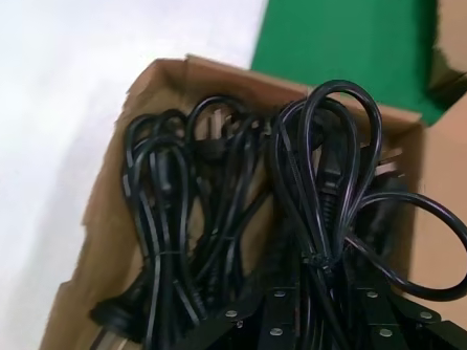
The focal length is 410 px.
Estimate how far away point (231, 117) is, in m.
0.311
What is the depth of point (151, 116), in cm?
29.0
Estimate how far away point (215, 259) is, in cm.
27.9
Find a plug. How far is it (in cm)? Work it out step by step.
Position in the image: (118, 315)
Endpoints: (89, 313), (145, 320)
Span in pixels = sqrt((145 - 89)^2 + (320 - 313)^2) = 56 px
Actual span: about 3.3 cm
Depth = focal length * actual span / span in pixels = 410 * 3.3 / 56 = 24.2 cm
